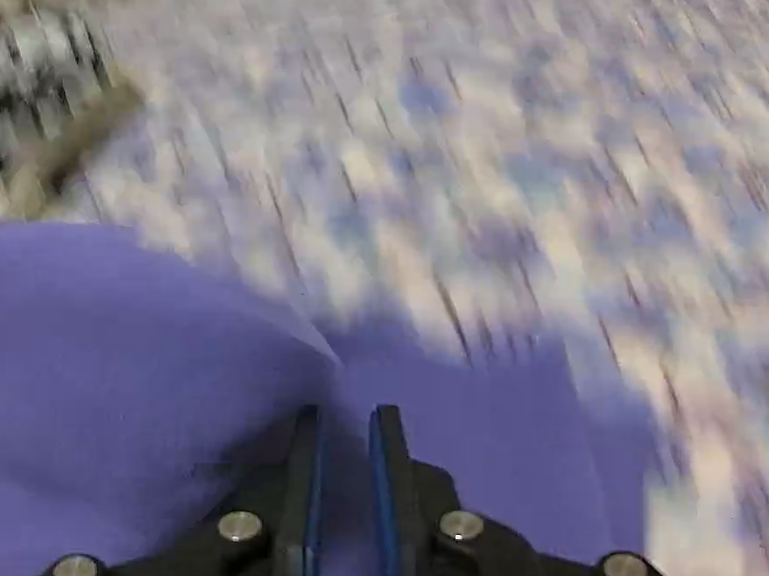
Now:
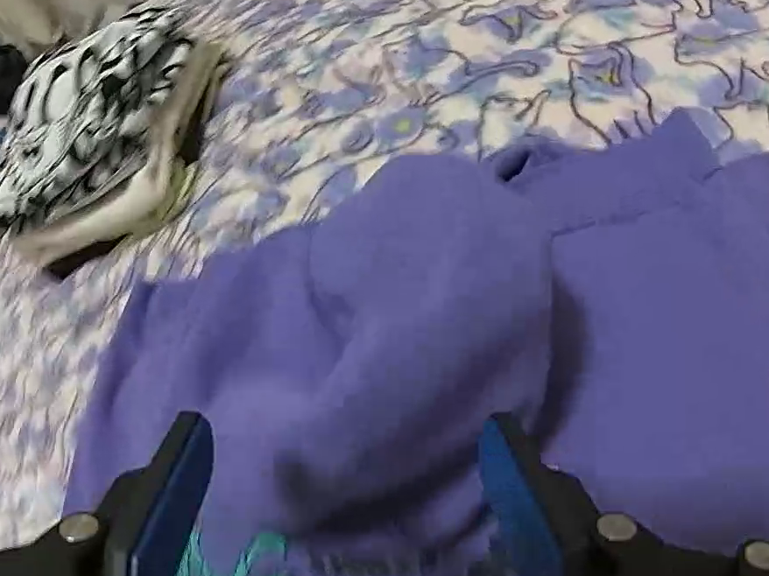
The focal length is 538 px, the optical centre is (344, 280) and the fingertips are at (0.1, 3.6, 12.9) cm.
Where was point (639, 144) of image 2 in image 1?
[496, 362]
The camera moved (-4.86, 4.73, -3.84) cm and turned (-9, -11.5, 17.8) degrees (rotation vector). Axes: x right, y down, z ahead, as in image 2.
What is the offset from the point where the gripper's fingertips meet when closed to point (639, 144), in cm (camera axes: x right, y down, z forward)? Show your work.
Same point in image 1: (496, 362)
Lens distortion: too large to triangulate
Depth ≈ 26.9 cm
Right of the camera ≈ 17.0 cm
Down from the camera ≈ -7.8 cm
From the fingertips = (right, down, depth) − fingertips = (17.0, -7.8, 26.9) − (0.1, 3.6, 12.9) = (16.9, -11.4, 14.0) cm
Would closing now pinch that exact spot? no
